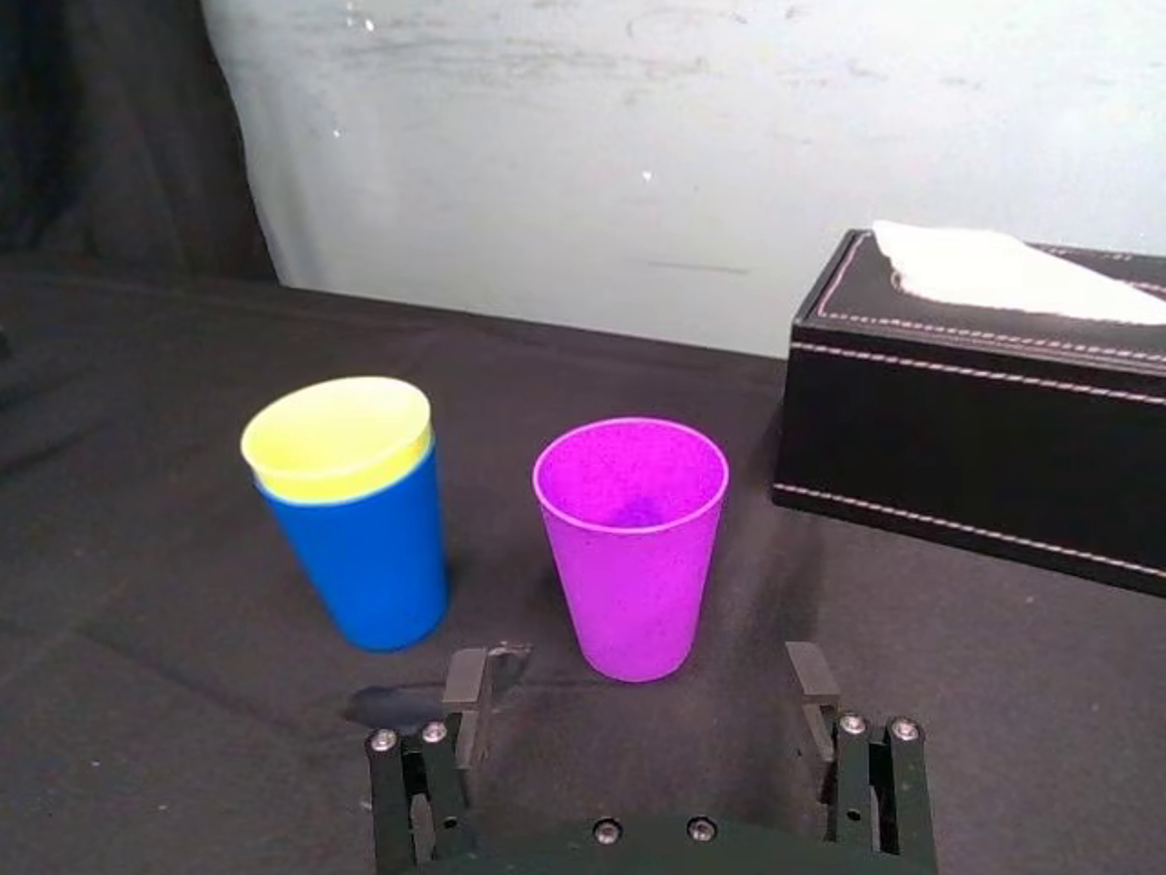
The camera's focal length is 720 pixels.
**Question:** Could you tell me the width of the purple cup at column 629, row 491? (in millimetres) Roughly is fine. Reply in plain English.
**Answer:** About 53 mm, judging by the image.

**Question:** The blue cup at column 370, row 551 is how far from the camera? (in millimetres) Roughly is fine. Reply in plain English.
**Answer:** It's roughly 246 mm from the lens.

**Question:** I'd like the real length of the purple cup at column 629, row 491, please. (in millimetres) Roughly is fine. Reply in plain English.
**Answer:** About 92 mm.

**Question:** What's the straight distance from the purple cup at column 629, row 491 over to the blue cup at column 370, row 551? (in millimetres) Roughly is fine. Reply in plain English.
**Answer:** I get 97 mm.

